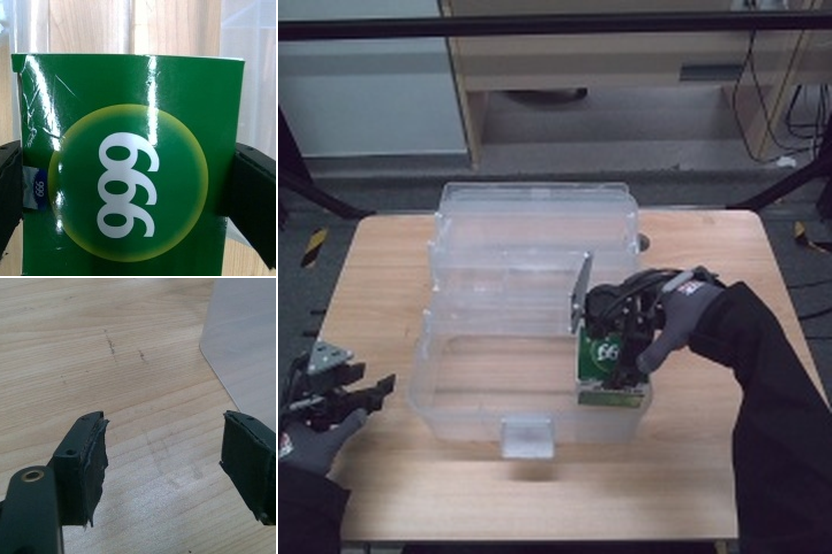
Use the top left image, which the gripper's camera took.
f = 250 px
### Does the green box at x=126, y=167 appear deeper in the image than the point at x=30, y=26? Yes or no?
No.

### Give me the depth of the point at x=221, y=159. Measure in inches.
3.5 in.

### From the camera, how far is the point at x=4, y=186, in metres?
0.068 m.

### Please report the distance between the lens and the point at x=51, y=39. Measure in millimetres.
223 mm.

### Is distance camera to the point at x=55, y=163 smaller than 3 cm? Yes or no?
No.

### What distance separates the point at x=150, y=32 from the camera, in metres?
0.240 m.

